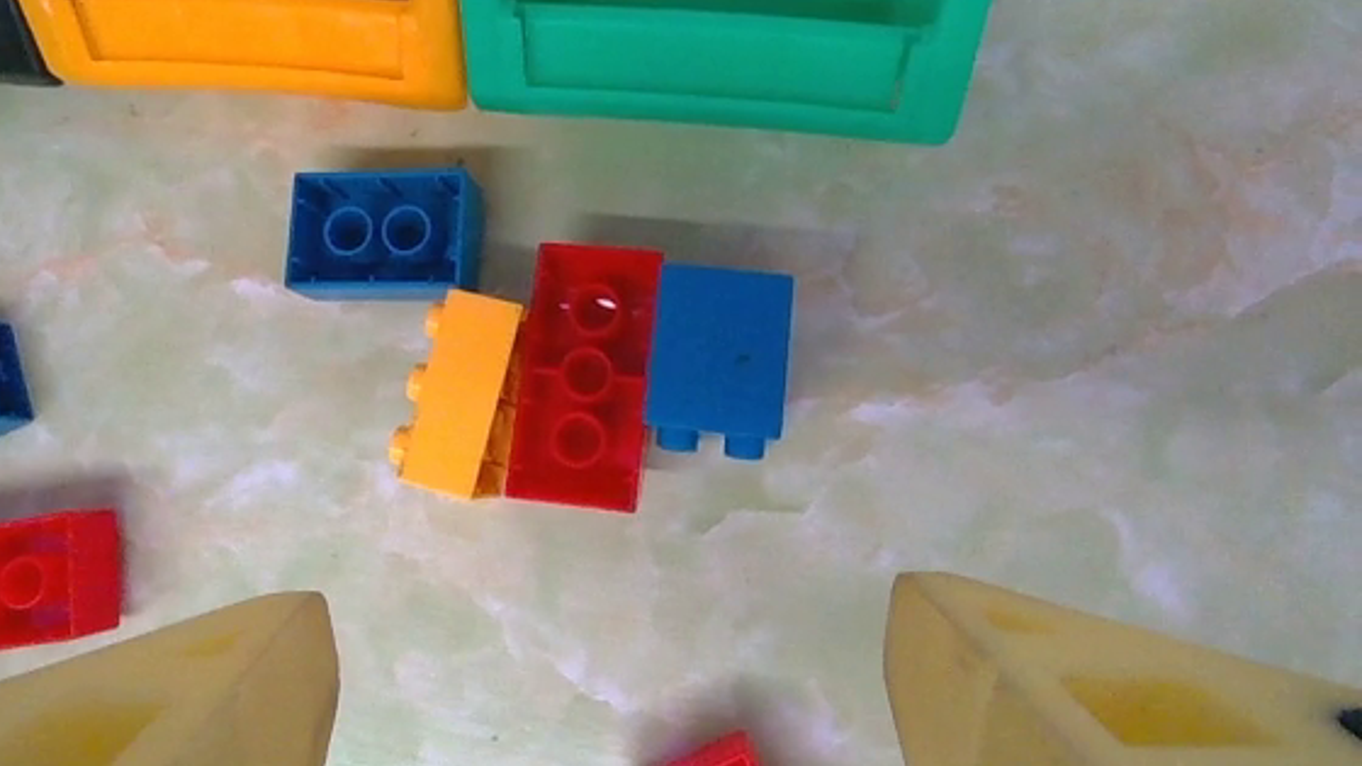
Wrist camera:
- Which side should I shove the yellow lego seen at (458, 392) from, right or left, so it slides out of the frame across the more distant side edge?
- left
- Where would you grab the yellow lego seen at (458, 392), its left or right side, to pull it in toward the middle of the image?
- right
